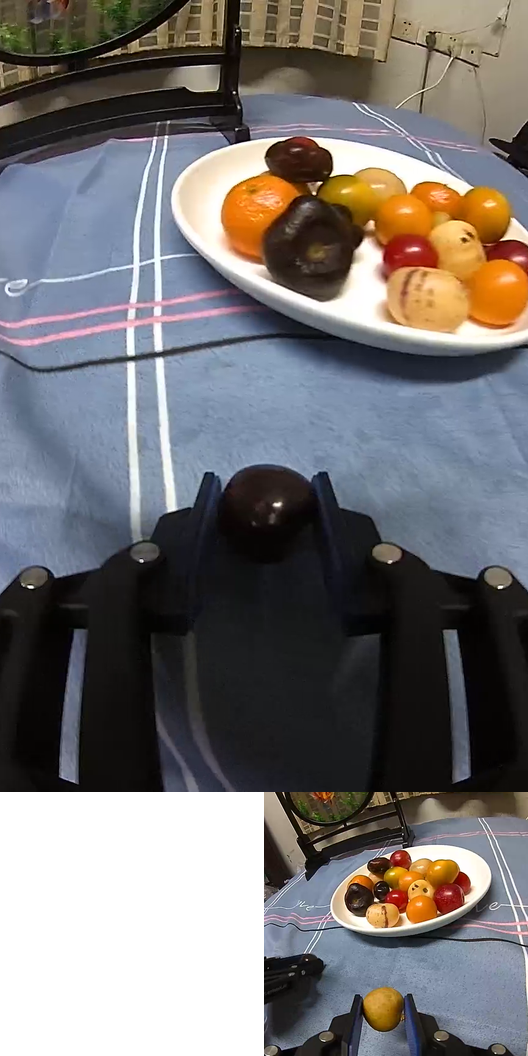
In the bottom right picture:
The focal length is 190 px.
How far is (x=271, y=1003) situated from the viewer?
0.696 feet

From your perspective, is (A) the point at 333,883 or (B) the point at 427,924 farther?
(A) the point at 333,883

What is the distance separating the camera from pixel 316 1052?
0.06 meters

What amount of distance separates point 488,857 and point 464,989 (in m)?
0.27

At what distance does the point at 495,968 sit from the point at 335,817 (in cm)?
57.0

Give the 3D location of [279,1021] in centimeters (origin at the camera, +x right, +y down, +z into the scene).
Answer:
(-14.9, 12.0, 18.6)

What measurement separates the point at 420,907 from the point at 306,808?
21.33 inches

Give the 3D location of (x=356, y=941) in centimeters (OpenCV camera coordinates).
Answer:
(-5.4, 2.4, 25.7)

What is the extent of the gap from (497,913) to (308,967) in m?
0.24

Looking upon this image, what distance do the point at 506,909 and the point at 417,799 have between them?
101.8cm

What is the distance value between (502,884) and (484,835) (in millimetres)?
225

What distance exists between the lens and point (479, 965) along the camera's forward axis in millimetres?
172

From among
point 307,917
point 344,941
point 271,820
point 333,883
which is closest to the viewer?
point 344,941

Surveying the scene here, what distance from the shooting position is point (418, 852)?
0.37 metres

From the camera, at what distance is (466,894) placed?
25.0 cm

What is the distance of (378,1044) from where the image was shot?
0.14 meters

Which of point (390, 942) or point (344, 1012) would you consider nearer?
point (344, 1012)

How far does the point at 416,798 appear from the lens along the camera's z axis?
93.7cm

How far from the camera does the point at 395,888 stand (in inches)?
11.94

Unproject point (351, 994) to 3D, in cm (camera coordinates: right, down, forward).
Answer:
(-4.8, 7.6, 19.2)

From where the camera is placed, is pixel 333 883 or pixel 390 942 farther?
pixel 333 883

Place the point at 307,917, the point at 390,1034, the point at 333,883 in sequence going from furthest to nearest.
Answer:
the point at 333,883 → the point at 307,917 → the point at 390,1034

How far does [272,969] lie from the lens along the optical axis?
0.20 metres
